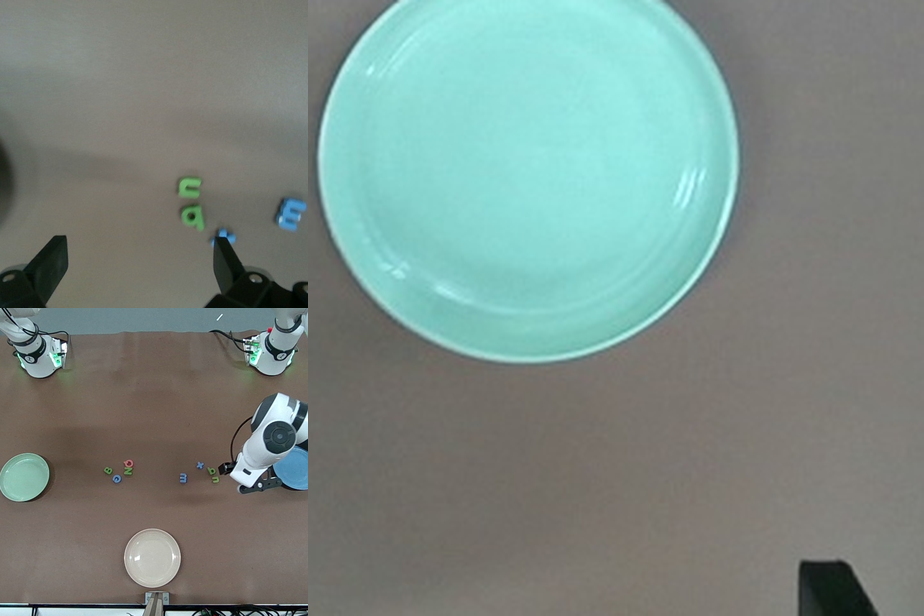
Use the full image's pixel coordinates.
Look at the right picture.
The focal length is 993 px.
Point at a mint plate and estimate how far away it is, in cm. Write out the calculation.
Location: (528, 156)
Endpoints: (382, 307), (675, 14)
Span in pixels = √((675 - 382)² + (307 - 14)²) = 414 px
Physical span ≈ 19.8 cm
Distance from the camera = focal length · physical span / span in pixels = 993 · 19.8 / 414 = 47.5 cm
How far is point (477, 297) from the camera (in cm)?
50.6
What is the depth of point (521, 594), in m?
0.568
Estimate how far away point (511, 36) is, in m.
0.470
